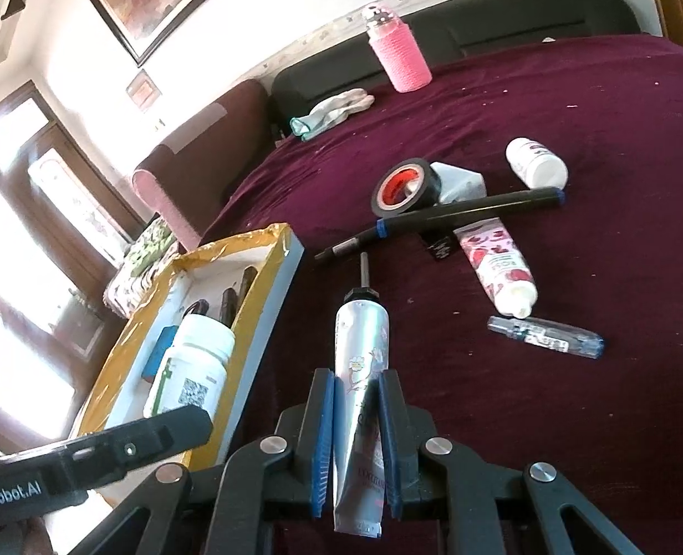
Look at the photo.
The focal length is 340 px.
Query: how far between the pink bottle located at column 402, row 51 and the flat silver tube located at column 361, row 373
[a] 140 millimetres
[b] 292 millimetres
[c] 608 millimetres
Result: c
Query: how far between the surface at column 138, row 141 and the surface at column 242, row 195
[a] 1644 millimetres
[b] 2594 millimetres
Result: b
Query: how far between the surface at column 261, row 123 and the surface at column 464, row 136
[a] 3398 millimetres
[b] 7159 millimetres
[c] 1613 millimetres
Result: c
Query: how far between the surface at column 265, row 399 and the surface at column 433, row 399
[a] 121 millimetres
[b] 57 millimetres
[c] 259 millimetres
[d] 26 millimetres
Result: a
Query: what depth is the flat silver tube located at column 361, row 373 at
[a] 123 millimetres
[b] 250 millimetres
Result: a
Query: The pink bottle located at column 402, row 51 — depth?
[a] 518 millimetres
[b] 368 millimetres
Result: a
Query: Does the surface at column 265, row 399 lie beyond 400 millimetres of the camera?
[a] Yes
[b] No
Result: b
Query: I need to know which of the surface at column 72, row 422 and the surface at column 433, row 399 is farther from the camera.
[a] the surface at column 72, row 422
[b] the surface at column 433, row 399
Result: a
